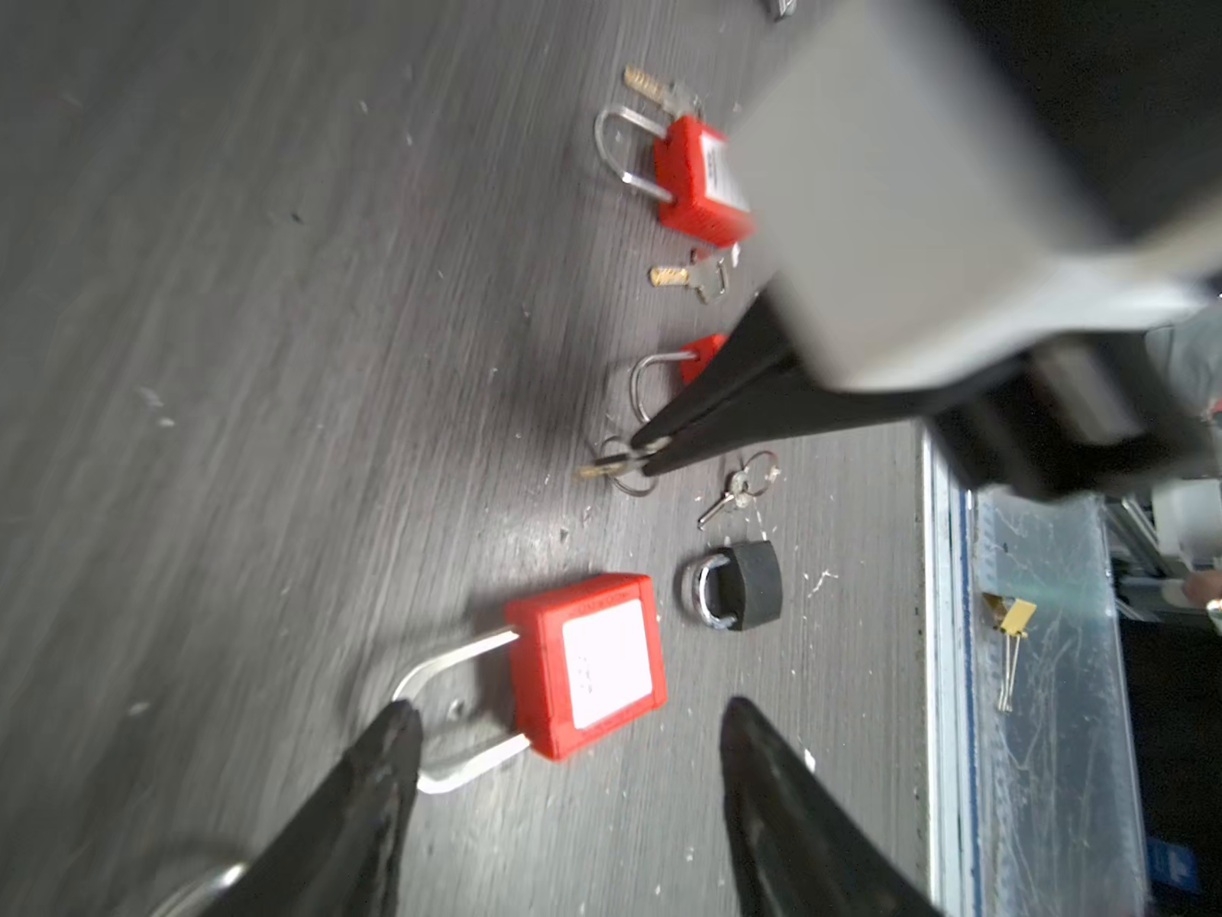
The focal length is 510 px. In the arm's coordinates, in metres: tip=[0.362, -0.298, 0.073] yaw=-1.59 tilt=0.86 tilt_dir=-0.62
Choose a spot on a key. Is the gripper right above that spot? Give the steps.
Key: pixel (595, 471)
Going straight down, the gripper lands at: (444, 674)
Error right in the image ≈ 0.050 m
Error up in the image ≈ 0.057 m
Image right, in the arm's axes = (cos(yaw), sin(yaw)) = (cos(-1.59), sin(-1.59)) = (-0.019, -1.000)
Image up, in the arm's axes = (-sin(yaw), cos(yaw)) = (1.000, -0.019)
Move = error right * image right + error up * image up = 0.050 * (-0.019, -1.000) + 0.057 * (1.000, -0.019) = (0.056, -0.051) m
Goal = tip + move = (0.362, -0.298) + (0.056, -0.051) = (0.418, -0.349) m
Distance to move = sqrt(0.056^2 + (-0.051)^2) = 0.076 m
Lined up (within 0.02 m)? 0.076 >= 0.02, so no
